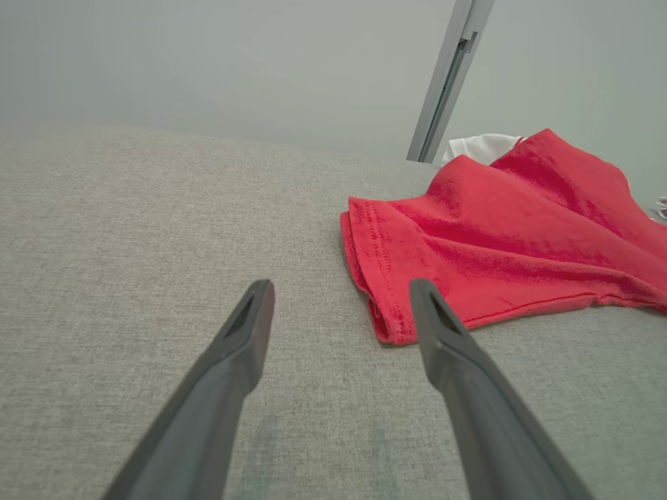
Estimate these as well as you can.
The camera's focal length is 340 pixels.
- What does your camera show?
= A piece of red fabric lies on a grey textured surface beyond the two fingers of my gripper.
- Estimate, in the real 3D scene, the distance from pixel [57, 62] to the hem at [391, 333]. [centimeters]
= 72.6
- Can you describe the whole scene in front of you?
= My two dark gripper fingers reach in from the bottom of the view over a grey, fabric-like surface. A crumpled red cloth with a stitched edge lies to the right, with something white partly hidden behind it. Behind the surface is a plain pale wall with a slanted metal-looking strip against it.
